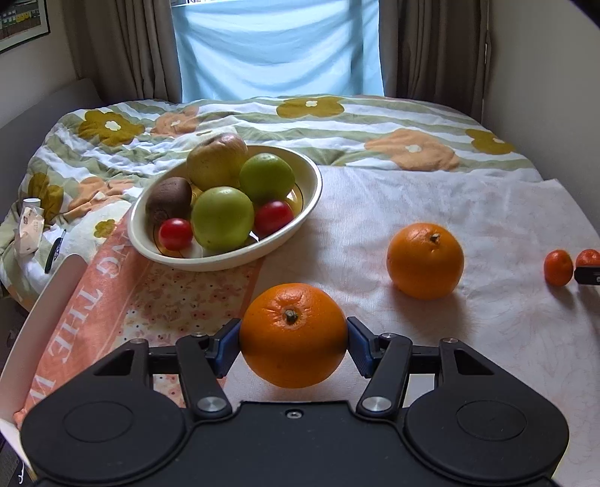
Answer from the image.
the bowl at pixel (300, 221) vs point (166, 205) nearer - The bowl at pixel (300, 221)
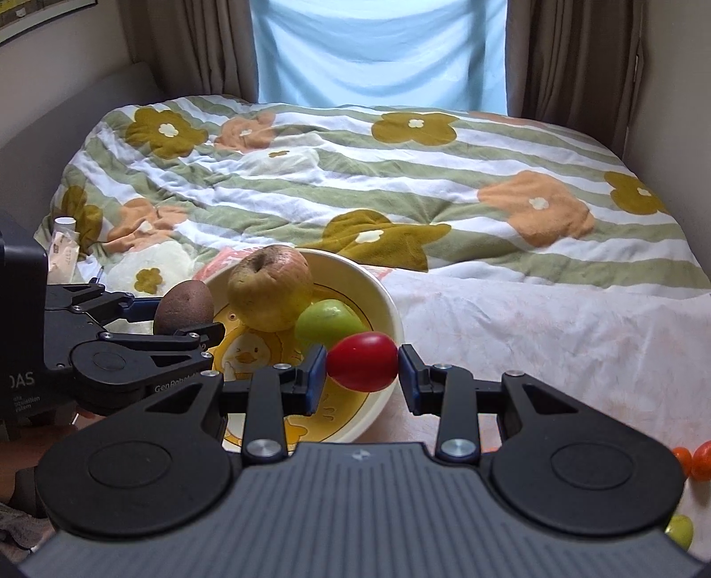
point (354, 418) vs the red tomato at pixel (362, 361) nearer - The red tomato at pixel (362, 361)
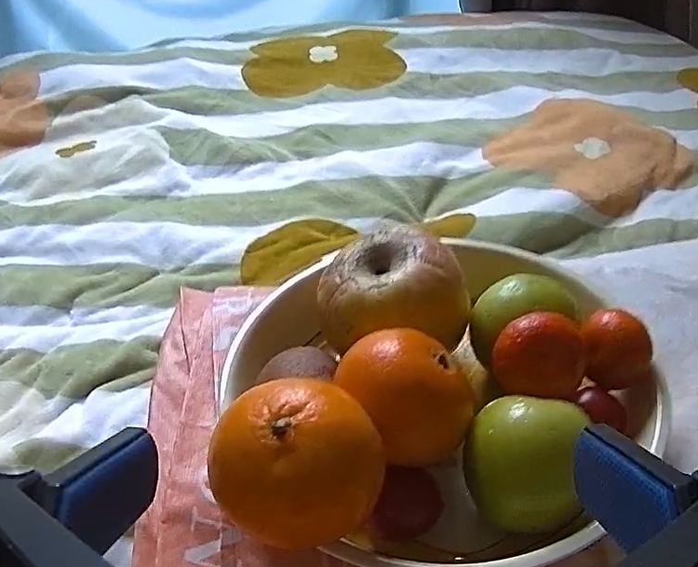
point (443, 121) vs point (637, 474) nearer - Point (637, 474)
